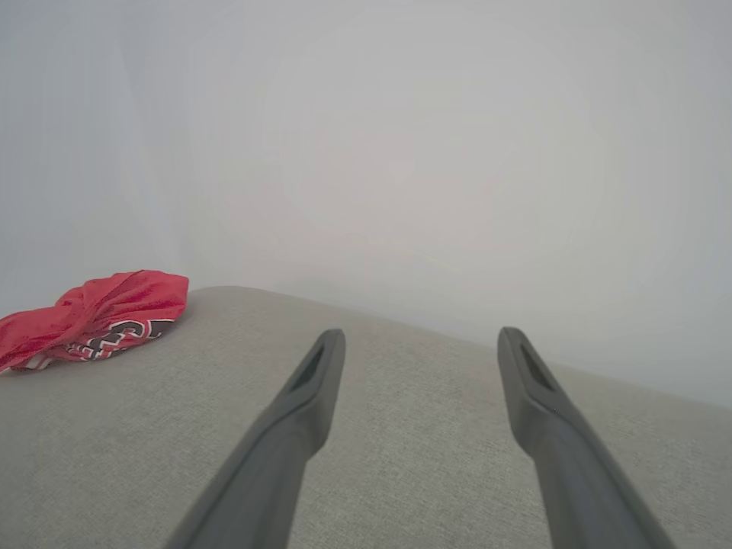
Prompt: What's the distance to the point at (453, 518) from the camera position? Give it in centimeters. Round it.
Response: About 25cm.

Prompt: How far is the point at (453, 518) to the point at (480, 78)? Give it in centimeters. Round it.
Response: About 49cm.

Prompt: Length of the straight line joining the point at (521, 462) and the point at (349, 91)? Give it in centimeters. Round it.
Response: About 54cm.

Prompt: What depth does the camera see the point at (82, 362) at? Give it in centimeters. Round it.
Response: About 48cm.

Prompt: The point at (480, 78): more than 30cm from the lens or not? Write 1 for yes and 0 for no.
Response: 1

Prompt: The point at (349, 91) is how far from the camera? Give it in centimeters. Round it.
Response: About 58cm.

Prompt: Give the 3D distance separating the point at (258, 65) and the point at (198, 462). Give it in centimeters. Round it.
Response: About 60cm.

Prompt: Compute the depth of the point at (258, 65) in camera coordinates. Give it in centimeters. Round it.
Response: About 64cm.

